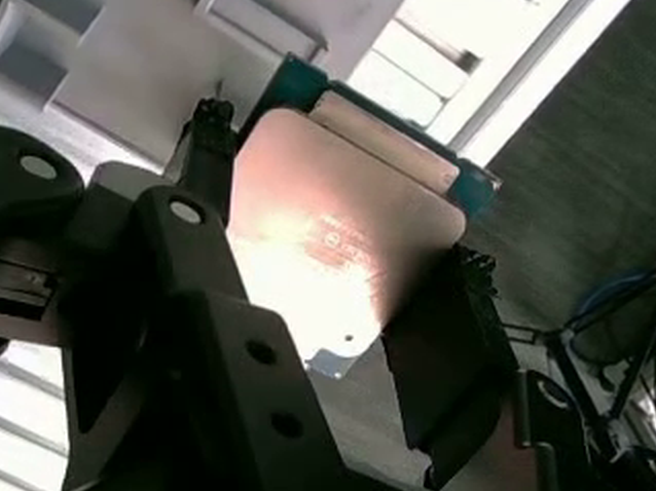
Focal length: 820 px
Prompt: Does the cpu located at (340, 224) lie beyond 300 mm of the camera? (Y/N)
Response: N

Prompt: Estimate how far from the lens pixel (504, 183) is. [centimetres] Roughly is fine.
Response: 137 cm

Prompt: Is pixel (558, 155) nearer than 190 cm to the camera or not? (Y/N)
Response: Y

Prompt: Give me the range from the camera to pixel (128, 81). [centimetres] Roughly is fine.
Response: 37 cm

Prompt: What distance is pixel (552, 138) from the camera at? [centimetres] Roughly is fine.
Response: 133 cm

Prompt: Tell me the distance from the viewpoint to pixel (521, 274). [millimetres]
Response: 1456 mm

